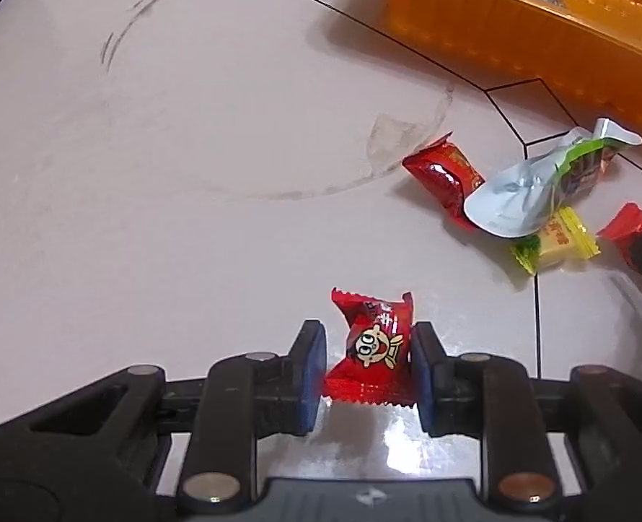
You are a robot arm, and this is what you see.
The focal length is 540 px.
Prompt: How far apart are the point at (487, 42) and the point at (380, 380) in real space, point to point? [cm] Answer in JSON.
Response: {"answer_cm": 24.0}

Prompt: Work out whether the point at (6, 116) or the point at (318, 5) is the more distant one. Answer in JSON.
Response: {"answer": "point at (318, 5)"}

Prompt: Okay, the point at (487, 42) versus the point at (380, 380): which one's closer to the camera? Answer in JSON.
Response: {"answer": "point at (380, 380)"}

